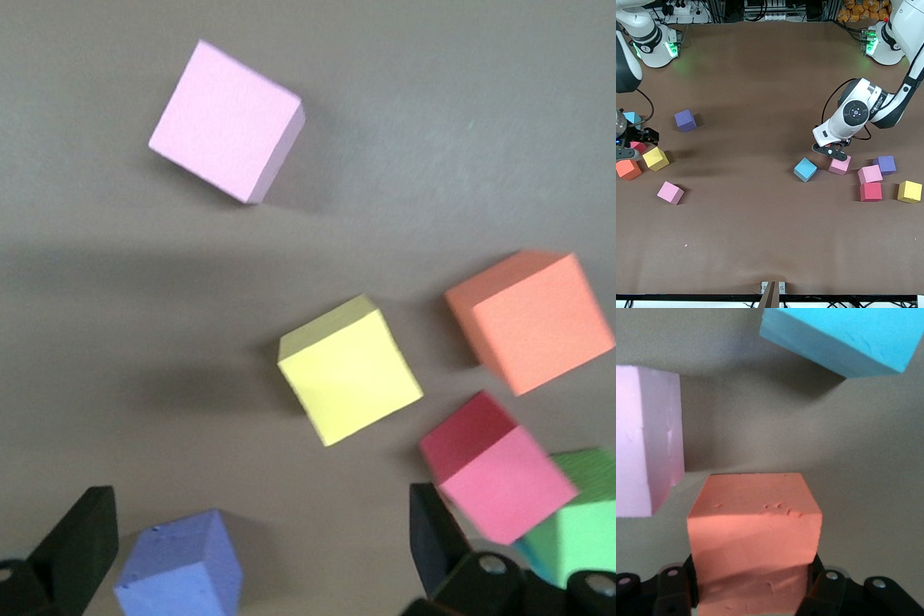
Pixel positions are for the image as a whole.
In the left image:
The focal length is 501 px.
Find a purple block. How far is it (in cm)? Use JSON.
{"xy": [179, 570], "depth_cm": 31.4}
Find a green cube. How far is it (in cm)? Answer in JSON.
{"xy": [597, 520], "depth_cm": 30.0}
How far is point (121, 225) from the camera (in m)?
0.330
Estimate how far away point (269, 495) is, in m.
0.365
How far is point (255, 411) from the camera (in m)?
0.352
